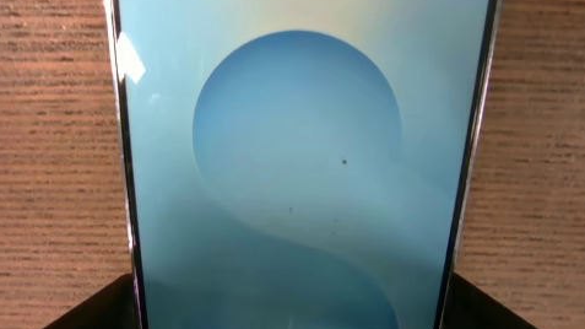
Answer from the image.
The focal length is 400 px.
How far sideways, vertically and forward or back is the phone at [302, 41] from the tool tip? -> Right by 0.3 cm, up by 5.8 cm and forward by 0.7 cm.
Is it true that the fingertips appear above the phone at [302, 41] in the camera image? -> No.
